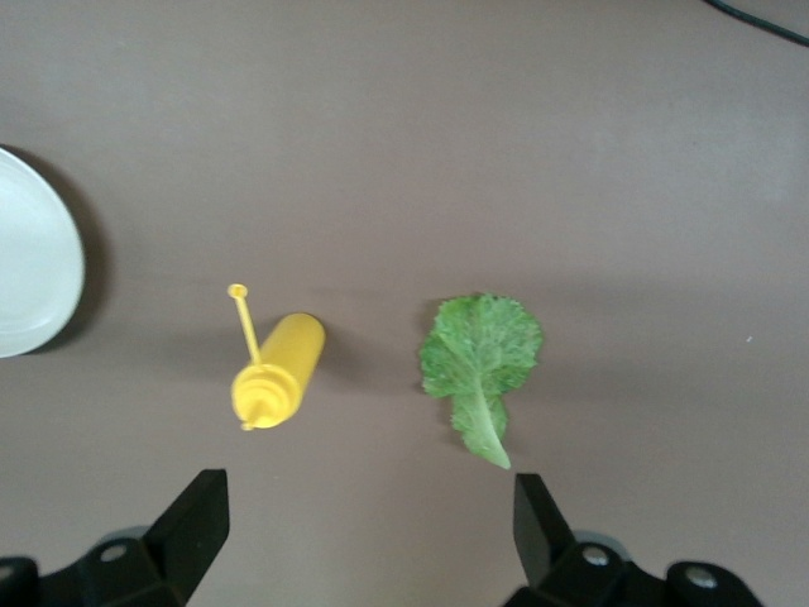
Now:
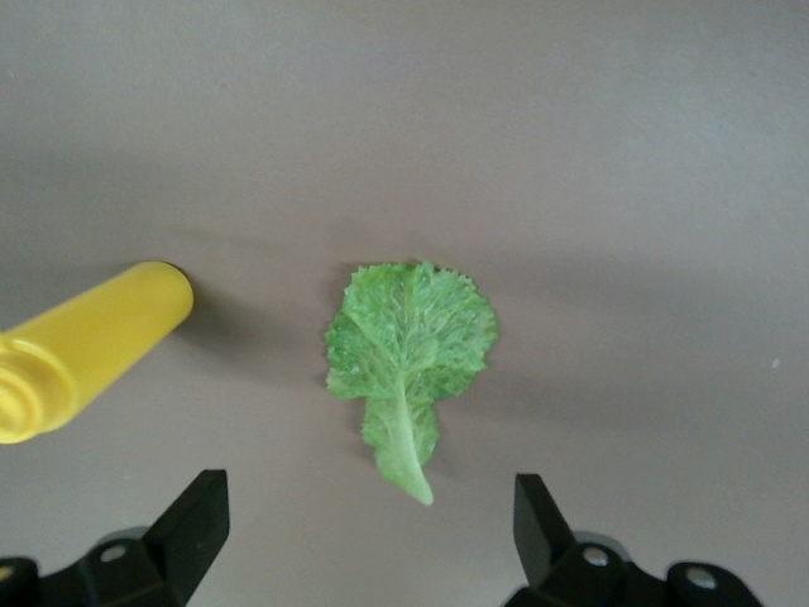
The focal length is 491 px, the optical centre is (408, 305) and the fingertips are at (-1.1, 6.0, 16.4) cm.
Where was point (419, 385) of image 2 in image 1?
[489, 382]
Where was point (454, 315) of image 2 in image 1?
[510, 328]
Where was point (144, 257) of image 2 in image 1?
[290, 311]
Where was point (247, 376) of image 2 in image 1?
[364, 389]
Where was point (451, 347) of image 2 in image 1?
[511, 351]
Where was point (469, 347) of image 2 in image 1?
[524, 350]
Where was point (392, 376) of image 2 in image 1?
[471, 377]
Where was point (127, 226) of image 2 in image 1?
[277, 291]
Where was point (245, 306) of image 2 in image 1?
[362, 338]
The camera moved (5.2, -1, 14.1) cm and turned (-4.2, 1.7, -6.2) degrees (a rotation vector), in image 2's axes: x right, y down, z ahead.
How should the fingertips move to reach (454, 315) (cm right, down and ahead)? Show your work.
Same point in image 1: (510, 328)
Lens distortion: small
Without the rotation = (510, 328) rotated by (4.2, -1.7, 6.2) degrees = (494, 302)
Parallax in x = 494 - 454 = 40 px
Pixels from centre = 494 - 408 = 86 px
Depth = (focal length · move right - pixels from centre · move ahead) / parallax = (491 · 5.2 - 86 · 14.1) / 40 = (2553.2 - 1212.6) / 40 = 1340.6 / 40 = 33.5 cm
Right of the camera = (x - centre x) · depth / focal length = (454 - 408) · 33.5 / 491 = 3.1 cm
Down from the camera = (y - centre y) · depth / focal length = (315 - 305) · 33.5 / 491 = 0.7 cm
From the fingertips = (right, down, depth) - fingertips = (3.1, 0.7, 33.5) - (-1.1, 6.0, 16.4) = (4.2, -5.3, 17.1) cm
Between the fingers? no
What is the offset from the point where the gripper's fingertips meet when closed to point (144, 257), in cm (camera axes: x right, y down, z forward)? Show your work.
Same point in image 1: (290, 311)
Lens distortion: small
Without the rotation = (290, 311) rotated by (4.2, -1.7, 6.2) degrees = (276, 261)
Parallax in x = 276 - 144 = 132 px
Pixels from centre = 276 - 408 = -132 px
Depth = (focal length · move right - pixels from centre · move ahead) / parallax = (491 · 5.2 - (-132) · 14.1) / 132 = (2553.2 - (-1861.2)) / 132 = 4414.4 / 132 = 33.4 cm
Right of the camera = (x - centre x) · depth / focal length = (144 - 408) · 33.4 / 491 = -18.0 cm
Down from the camera = (y - centre y) · depth / focal length = (257 - 305) · 33.4 / 491 = -3.3 cm
From the fingertips = (right, down, depth) - fingertips = (-18.0, -3.3, 33.4) - (-1.1, 6.0, 16.4) = (-16.9, -9.3, 17.0) cm
Between the fingers? no
